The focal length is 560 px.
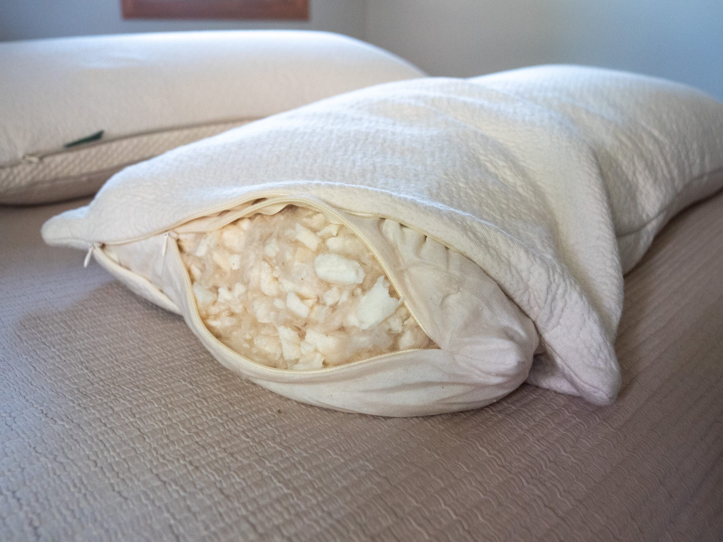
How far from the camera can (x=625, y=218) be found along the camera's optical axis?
0.84 metres

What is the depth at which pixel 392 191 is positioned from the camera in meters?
0.60

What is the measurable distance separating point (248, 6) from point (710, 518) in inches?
90.1

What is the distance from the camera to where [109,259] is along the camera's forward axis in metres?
0.78

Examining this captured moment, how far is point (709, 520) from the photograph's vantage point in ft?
1.64

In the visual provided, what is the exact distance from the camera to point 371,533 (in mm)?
452

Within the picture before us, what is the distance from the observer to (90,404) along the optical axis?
1.92ft

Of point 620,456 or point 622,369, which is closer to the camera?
point 620,456

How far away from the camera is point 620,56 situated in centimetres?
199

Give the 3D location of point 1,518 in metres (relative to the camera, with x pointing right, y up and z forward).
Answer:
(-0.29, -0.20, 0.45)

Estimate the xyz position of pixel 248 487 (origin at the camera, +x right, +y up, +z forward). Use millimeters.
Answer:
(-99, -190, 490)

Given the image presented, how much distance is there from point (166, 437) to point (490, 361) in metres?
0.33

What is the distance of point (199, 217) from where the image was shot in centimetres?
66

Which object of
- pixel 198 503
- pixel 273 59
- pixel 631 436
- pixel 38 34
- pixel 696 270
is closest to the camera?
pixel 198 503

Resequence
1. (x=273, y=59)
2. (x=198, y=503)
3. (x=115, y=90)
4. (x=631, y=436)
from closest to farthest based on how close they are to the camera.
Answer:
(x=198, y=503)
(x=631, y=436)
(x=115, y=90)
(x=273, y=59)

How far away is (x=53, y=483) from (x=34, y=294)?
0.41 meters

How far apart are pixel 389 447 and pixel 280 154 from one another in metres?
0.38

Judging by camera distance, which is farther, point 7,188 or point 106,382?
point 7,188

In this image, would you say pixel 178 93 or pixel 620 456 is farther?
pixel 178 93

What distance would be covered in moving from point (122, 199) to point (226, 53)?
2.43ft

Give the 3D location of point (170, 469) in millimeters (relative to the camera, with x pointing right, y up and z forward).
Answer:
(-173, -180, 507)

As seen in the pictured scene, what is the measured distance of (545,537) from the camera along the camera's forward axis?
0.46m

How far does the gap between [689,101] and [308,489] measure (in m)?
1.12
